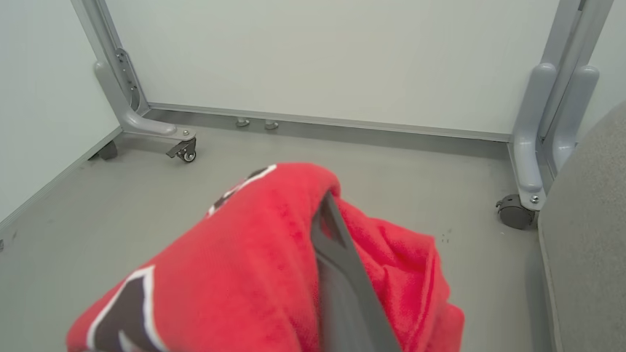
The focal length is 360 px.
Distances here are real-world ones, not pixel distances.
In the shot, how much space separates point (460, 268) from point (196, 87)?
28.51 inches

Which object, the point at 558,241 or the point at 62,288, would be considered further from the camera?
the point at 62,288

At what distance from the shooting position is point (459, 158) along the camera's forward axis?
822 millimetres

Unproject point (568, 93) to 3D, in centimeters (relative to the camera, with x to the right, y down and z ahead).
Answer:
(45.8, -14.9, 66.1)

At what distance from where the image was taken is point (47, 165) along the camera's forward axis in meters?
0.707

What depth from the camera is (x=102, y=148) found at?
0.897m

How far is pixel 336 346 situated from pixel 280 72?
0.795 m

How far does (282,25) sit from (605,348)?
69.8cm

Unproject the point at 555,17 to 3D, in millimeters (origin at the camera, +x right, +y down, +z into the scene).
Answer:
(405, -264, 605)

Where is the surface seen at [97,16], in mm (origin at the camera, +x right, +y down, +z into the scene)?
(-506, -375, 785)

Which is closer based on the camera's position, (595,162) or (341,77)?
(595,162)

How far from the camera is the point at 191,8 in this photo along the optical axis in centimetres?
76.0

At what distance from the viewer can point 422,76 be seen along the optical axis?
72.9 centimetres

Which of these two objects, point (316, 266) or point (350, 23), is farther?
point (350, 23)

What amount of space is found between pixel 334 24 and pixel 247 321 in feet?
2.373

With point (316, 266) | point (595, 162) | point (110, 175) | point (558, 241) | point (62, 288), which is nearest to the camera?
point (316, 266)

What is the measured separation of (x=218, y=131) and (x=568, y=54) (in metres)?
0.800

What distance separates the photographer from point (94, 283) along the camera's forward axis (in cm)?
63.5

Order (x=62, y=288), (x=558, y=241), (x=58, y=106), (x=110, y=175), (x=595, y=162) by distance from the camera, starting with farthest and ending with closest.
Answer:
(x=110, y=175), (x=58, y=106), (x=62, y=288), (x=558, y=241), (x=595, y=162)

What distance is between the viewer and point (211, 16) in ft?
2.498

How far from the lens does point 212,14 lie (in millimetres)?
758

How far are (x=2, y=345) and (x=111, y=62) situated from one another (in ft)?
2.070

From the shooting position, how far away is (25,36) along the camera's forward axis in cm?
61.6
